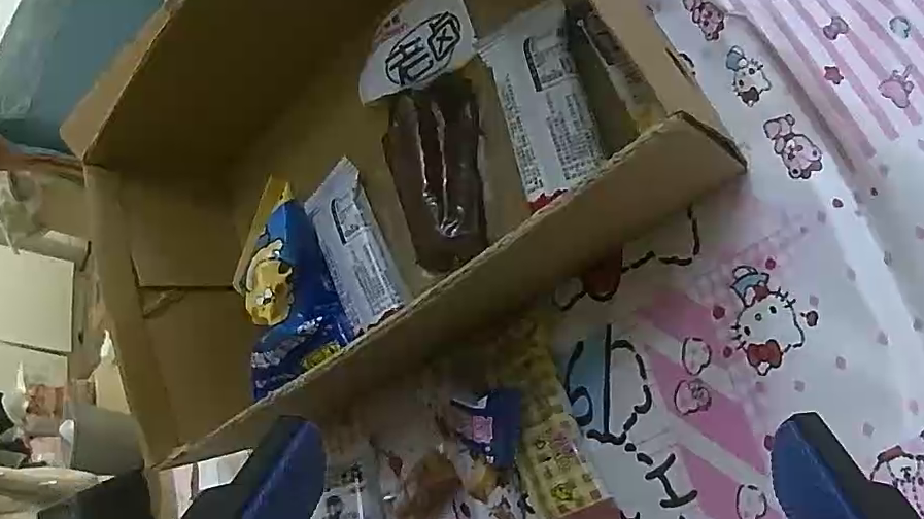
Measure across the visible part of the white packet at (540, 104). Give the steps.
Actual span: about 3.4 cm
Edges: (505, 116), (583, 91)
Span in the image = sqrt((583 - 505)^2 + (116 - 91)^2) = 82 px
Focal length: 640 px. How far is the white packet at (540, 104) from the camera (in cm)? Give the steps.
Distance = focal length * actual span / span in the image = 640 * 3.4 / 82 = 26.5 cm
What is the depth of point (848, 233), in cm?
19.1
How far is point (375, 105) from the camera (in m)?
0.307
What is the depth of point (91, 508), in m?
0.145
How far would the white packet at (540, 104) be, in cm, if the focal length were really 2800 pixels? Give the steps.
Distance = focal length * actual span / span in the image = 2800 * 3.4 / 82 = 116.1 cm
